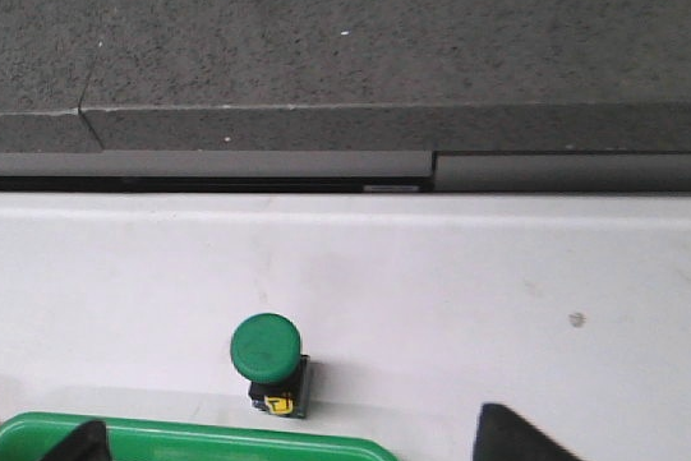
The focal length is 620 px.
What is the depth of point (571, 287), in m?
0.39
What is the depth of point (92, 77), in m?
0.39
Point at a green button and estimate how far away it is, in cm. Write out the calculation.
Pixel: (266, 344)
Edge pixels: (230, 348), (300, 348)
Apparent size = 300 - 230 = 70 px
Actual size ≈ 3.6 cm
Depth = focal length * actual size / apparent size = 620 * 3.6 / 70 = 31.9 cm
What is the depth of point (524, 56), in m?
0.35
